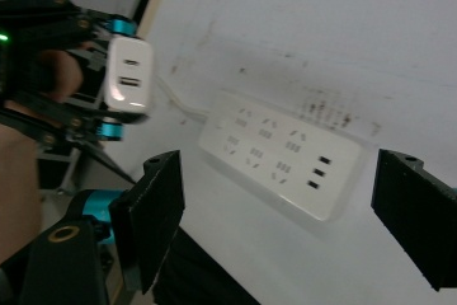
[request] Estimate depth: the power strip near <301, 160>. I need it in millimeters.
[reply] Approximately 297 millimeters.
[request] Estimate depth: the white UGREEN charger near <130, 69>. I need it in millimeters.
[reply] Approximately 182 millimeters.
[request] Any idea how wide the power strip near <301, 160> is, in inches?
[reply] roughly 3.3 inches
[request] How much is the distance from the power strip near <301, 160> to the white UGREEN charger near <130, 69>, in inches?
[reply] I'd say 7.4 inches.
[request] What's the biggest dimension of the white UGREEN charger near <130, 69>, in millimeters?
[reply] I make the white UGREEN charger near <130, 69> about 47 millimeters.
